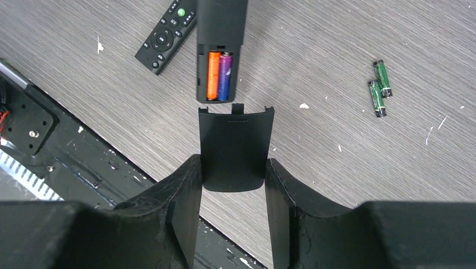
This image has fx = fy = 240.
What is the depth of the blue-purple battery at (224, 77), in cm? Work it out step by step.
True size ≈ 4.2 cm
Endpoints: (222, 101), (227, 52)
Size in pixels = √((227 − 222)² + (101 − 52)²) = 49 px
Depth = focal length × true size / size in pixels = 240 × 4.2 / 49 = 20.6 cm
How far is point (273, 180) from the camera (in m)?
0.114
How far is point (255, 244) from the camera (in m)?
0.308
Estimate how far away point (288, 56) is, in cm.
29.0
